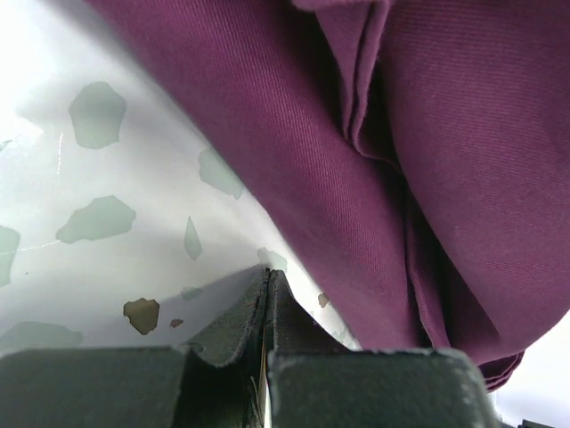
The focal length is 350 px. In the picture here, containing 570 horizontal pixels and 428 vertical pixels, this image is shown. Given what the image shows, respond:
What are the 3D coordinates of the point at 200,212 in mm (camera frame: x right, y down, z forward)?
(-32, -2, 125)

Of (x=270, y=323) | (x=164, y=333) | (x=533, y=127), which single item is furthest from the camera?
(x=164, y=333)

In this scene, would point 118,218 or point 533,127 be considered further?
point 118,218

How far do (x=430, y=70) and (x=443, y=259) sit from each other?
0.093 meters

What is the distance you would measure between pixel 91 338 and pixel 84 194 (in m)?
0.041

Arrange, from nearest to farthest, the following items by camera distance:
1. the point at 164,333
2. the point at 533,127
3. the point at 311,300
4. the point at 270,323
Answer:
the point at 533,127 < the point at 270,323 < the point at 164,333 < the point at 311,300

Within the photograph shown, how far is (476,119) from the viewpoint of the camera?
71 millimetres

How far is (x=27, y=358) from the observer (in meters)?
0.033

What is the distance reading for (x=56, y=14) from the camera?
0.284 feet

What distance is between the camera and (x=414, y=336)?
16.5cm

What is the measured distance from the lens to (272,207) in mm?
138

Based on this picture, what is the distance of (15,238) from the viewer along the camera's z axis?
0.084 metres

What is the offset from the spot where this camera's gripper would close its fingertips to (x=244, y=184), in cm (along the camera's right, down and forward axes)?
(-1.0, -3.7, -1.0)

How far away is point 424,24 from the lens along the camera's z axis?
6.4 centimetres

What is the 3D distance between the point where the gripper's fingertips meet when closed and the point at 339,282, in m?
0.031

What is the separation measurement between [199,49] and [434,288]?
0.127 m

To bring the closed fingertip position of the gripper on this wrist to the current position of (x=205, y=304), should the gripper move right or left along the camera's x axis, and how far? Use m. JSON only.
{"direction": "left", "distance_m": 0.024}

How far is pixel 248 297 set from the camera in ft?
0.356

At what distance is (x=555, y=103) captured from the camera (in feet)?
0.216

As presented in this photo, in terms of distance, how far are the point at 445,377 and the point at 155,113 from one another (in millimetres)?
107

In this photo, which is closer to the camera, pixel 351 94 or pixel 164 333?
pixel 351 94

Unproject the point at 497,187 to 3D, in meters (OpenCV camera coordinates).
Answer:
(0.048, -0.007, 0.081)

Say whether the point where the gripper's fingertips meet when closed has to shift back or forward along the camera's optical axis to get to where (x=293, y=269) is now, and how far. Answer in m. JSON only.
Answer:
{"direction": "forward", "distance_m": 0.022}

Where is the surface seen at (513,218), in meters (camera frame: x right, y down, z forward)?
(0.055, 0.000, 0.086)

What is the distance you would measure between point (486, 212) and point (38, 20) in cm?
12.1

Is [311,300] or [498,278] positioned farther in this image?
[311,300]
